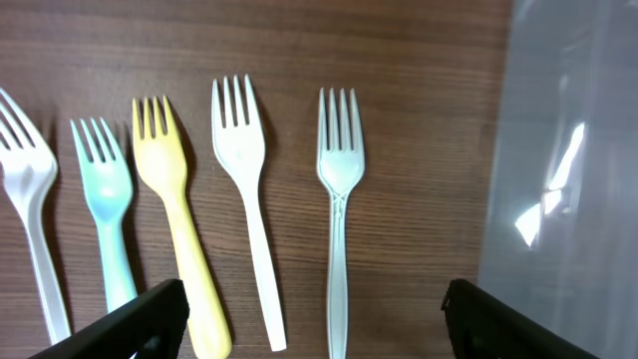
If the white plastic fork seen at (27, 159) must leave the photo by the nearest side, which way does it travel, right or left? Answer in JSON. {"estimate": "left"}
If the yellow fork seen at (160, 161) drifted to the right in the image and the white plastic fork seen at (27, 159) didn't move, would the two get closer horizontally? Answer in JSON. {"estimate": "no"}
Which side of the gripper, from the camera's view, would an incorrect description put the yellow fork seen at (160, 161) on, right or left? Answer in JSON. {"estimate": "right"}
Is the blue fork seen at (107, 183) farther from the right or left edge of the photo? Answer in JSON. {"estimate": "right"}
